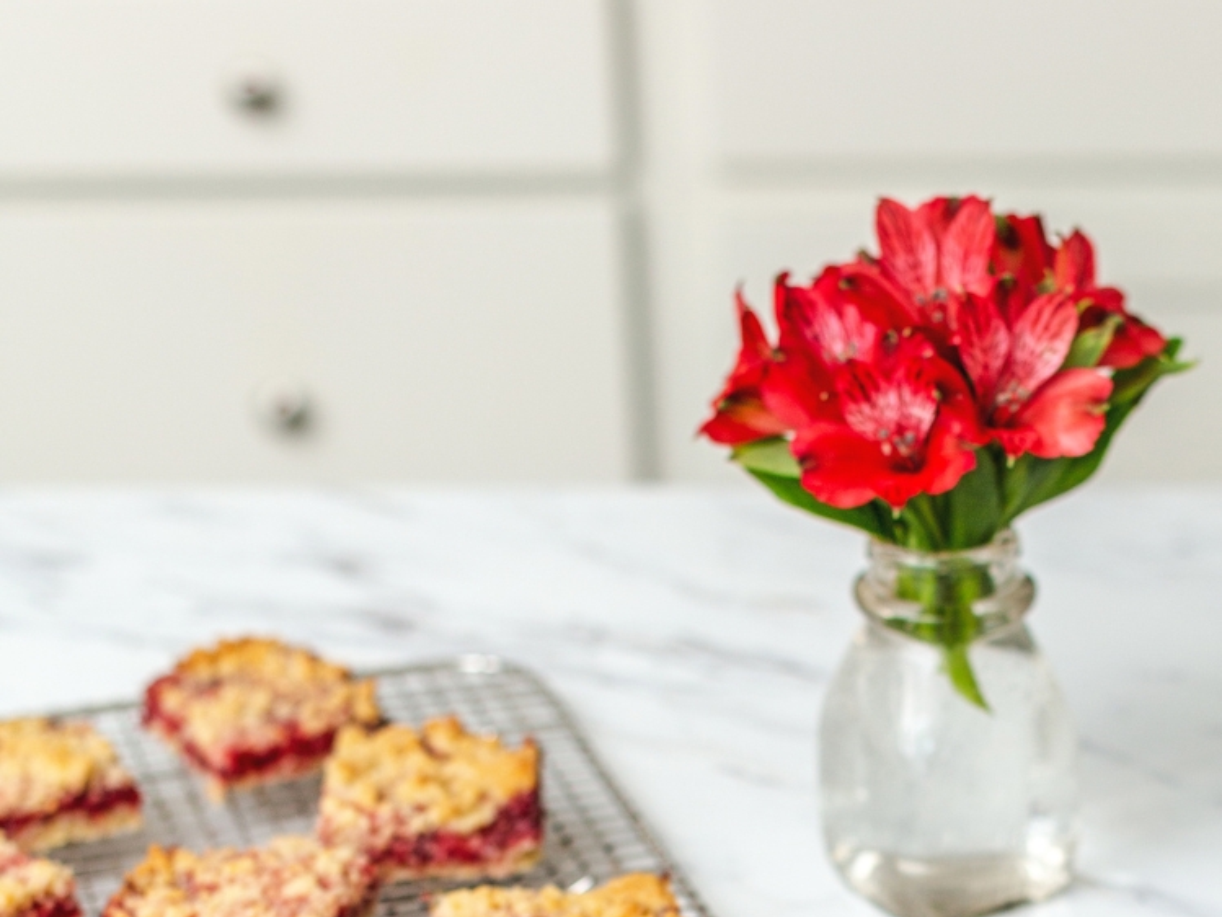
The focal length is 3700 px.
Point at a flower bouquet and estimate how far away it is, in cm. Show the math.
Pixel: (937, 394)
Edges: (806, 506), (1093, 266)
Span in the image = √((1093 - 806)² + (506 - 266)²) = 374 px
True span ≈ 9.9 cm
Distance = focal length × true span / span in the image = 3700 × 9.9 / 374 = 97.9 cm
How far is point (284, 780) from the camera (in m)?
1.158
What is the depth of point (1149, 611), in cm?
125.7
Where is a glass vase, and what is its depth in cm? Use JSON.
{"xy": [945, 741], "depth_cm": 104.8}
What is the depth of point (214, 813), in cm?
115.0
